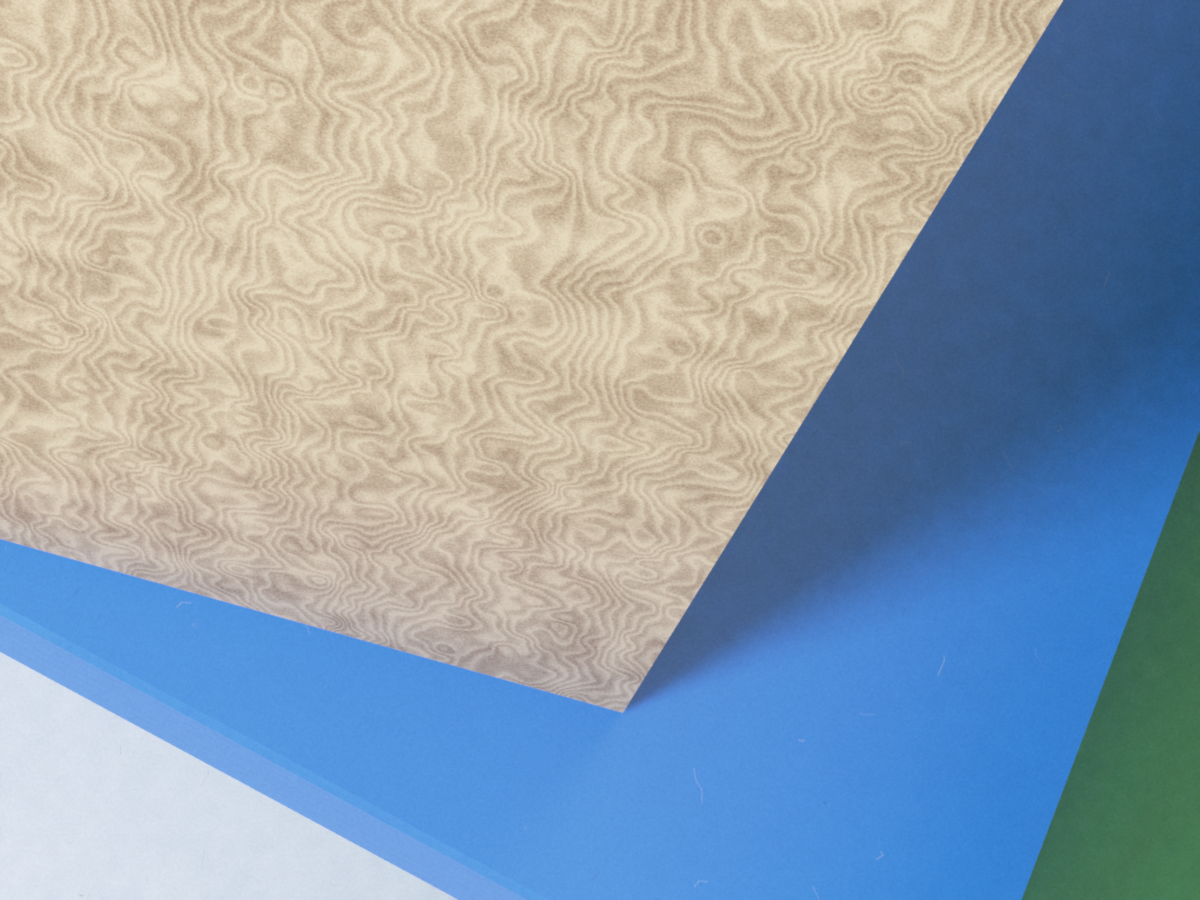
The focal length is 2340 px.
Between the spot at pixel [347, 438] and the spot at pixel [993, 50], which is nearer the lens?
Answer:
spot at pixel [993, 50]
I want to know how far the spot at pixel [541, 179] is from the camera. Use inches.
Answer:
17.7
What's the depth of the spot at pixel [823, 255] in this frame? Use inches.
Answer:
17.8
What depth would a depth sensor at the camera report for the spot at pixel [586, 663]? Use inches.
Answer:
24.5
How much distance separates the camera from the spot at pixel [854, 797]? Use inches.
Answer:
25.5
